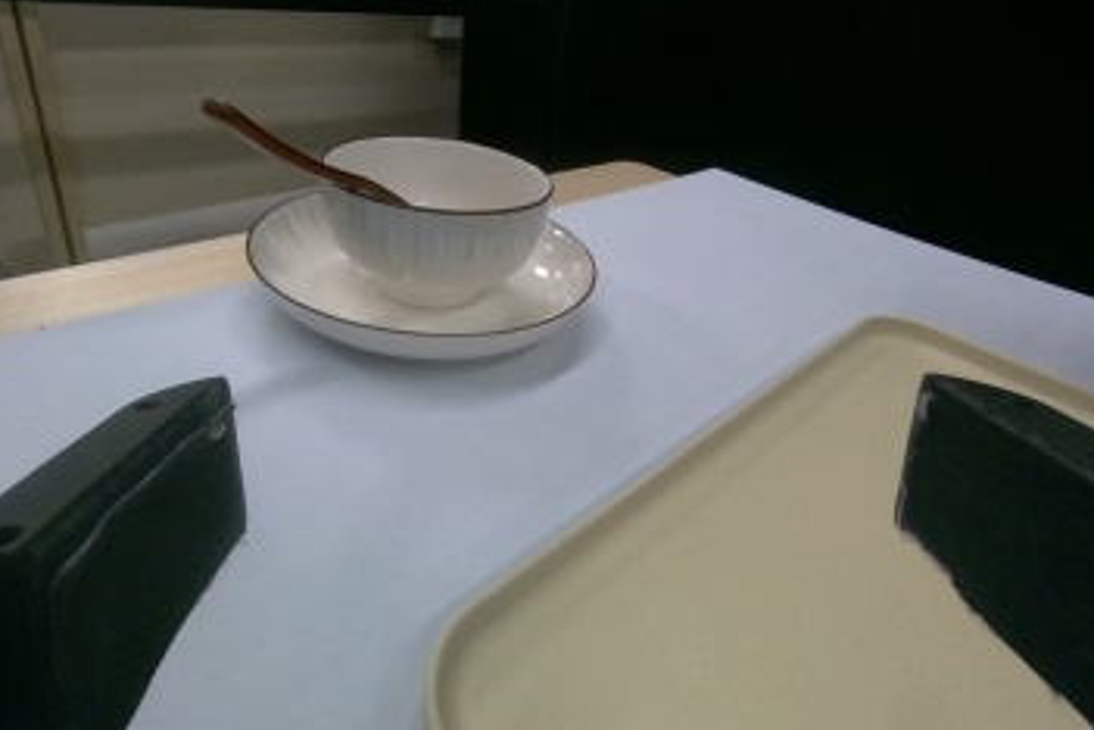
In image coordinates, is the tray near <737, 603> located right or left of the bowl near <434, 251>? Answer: Right
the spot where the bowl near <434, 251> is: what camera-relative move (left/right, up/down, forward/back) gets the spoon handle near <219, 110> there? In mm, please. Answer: Right 64 millimeters, then down 35 millimeters, then forward 76 millimeters
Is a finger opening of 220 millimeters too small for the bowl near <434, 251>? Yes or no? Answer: No
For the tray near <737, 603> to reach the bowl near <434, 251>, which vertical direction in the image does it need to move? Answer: Up
